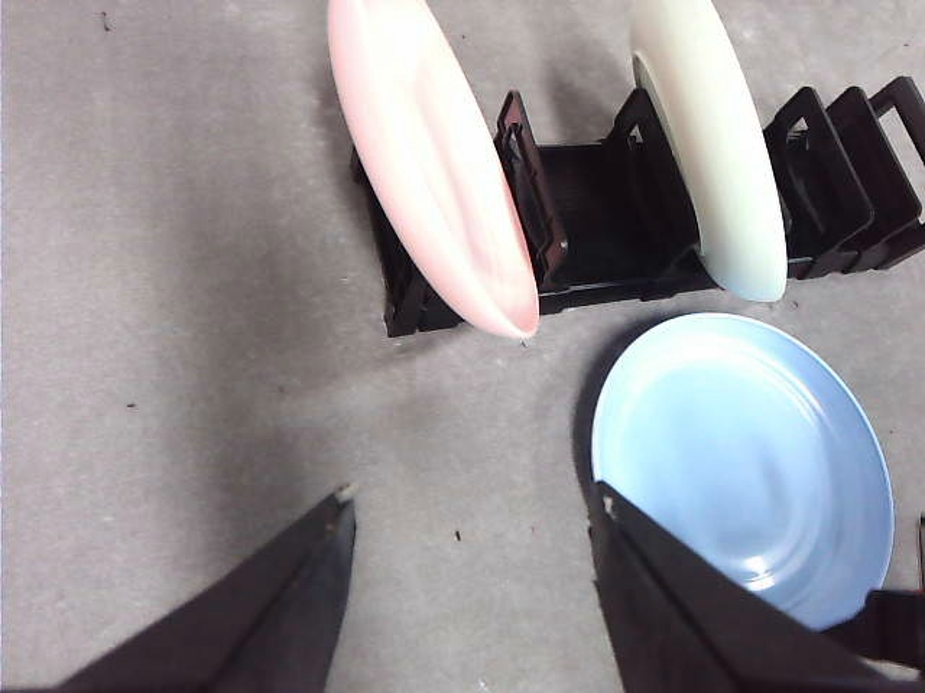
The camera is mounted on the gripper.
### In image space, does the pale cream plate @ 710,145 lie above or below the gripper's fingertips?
above

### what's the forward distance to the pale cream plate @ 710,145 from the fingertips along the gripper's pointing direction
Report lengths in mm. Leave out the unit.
209

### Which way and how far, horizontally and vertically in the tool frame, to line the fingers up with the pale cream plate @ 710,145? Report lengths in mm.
107 right and 52 up

